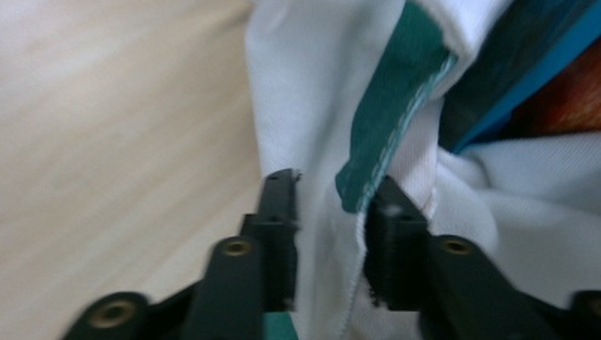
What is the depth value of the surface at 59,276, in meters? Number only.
0.134
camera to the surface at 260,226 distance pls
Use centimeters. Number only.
7.5
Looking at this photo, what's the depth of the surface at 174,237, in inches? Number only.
5.6
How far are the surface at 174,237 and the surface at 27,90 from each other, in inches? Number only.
4.3
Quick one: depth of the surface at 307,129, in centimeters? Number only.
13.0
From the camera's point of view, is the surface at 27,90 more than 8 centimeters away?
Yes.
